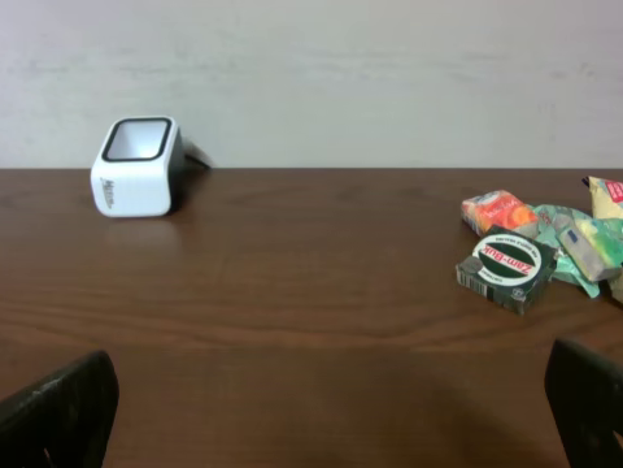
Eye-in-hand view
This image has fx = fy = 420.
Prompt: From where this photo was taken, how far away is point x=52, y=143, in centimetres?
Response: roughly 62.6 centimetres

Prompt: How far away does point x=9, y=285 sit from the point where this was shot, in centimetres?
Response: roughly 40.5 centimetres

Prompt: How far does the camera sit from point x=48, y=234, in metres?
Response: roughly 0.483 metres

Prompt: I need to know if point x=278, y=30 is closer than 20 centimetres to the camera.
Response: no

